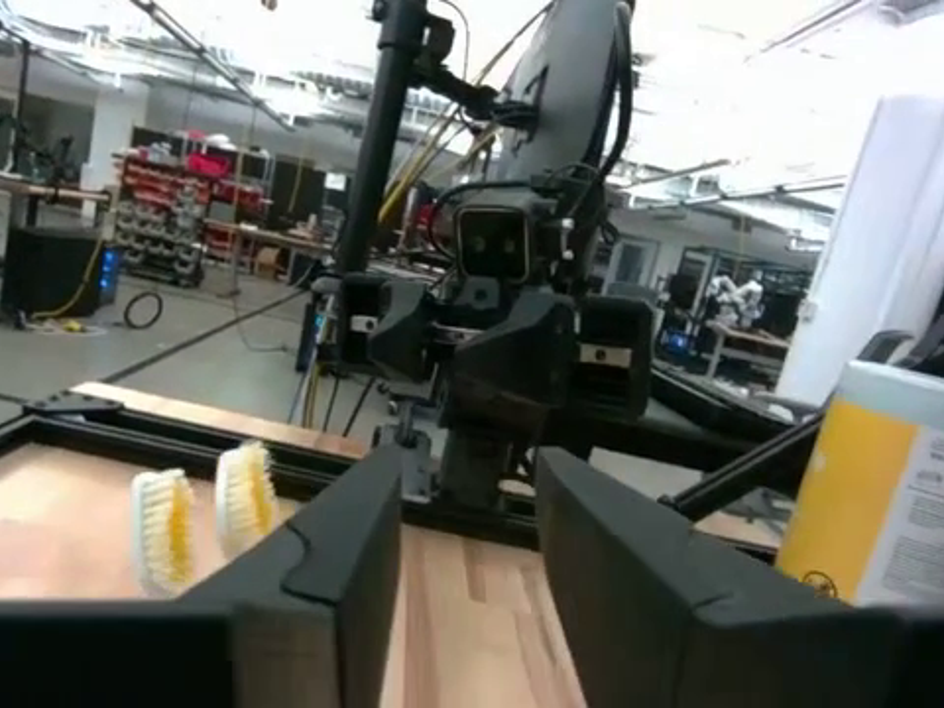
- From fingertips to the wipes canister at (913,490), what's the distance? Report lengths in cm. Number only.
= 42.4
